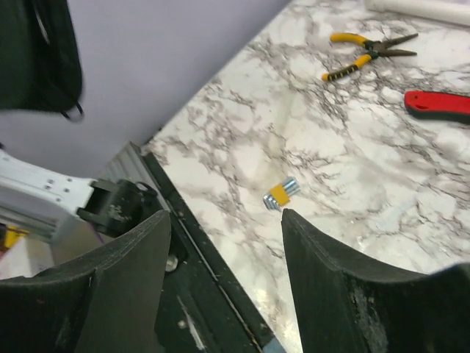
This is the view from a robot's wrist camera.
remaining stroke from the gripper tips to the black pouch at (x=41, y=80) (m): 0.038
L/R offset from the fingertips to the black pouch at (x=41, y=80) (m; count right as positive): -0.084
